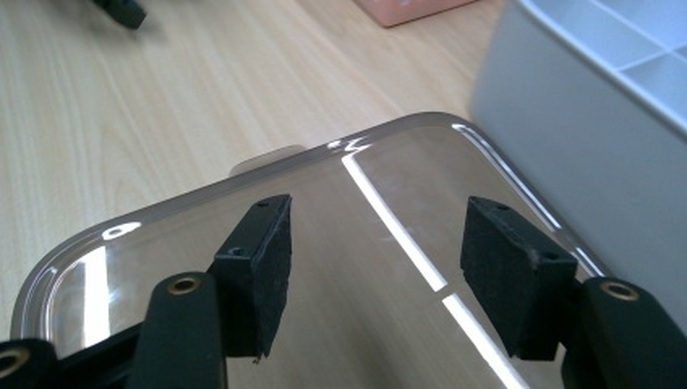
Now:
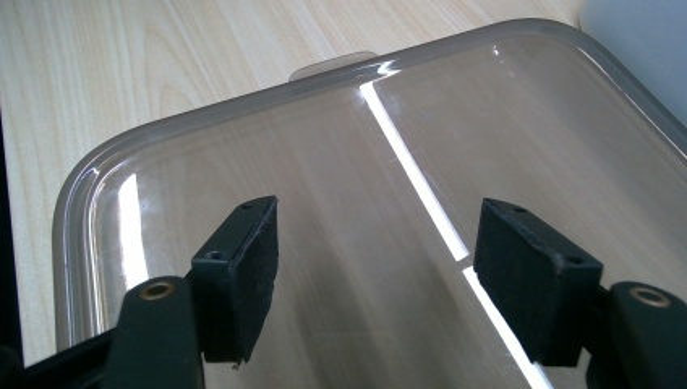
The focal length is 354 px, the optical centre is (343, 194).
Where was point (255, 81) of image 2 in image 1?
[201, 175]
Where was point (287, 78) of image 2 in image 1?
[229, 172]
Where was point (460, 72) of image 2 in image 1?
[376, 159]
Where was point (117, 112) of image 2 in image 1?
[75, 210]
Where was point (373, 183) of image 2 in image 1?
[303, 264]
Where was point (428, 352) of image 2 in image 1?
out of view
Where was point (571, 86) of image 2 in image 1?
[465, 168]
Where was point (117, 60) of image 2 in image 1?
[75, 160]
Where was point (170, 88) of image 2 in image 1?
[125, 184]
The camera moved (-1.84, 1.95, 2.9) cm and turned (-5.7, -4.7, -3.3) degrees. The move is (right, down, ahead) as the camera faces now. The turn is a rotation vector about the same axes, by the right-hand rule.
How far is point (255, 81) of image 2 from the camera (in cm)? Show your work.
Match in image 1: (201, 175)
Lens distortion: small
Without the rotation = (201, 175) rotated by (5.7, 4.7, 3.3) degrees = (235, 133)
Shift in y = 133 - 81 = 52 px
Pixels from centre = 133 - 194 = -61 px
Depth = (focal length * move down - pixels from centre * move ahead) / shift = (354 * 1.95 - (-61) * 2.9) / 52 = (690.3 - (-176.9)) / 52 = 867.2 / 52 = 16.7 cm
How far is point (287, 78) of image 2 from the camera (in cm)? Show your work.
Match in image 1: (229, 172)
Lens distortion: small
Without the rotation = (229, 172) rotated by (5.7, 4.7, 3.3) degrees = (262, 132)
Shift in y = 132 - 78 = 54 px
Pixels from centre = 132 - 194 = -62 px
Depth = (focal length * move down - pixels from centre * move ahead) / shift = (354 * 1.95 - (-62) * 2.9) / 54 = (690.3 - (-179.8)) / 54 = 870.1 / 54 = 16.1 cm
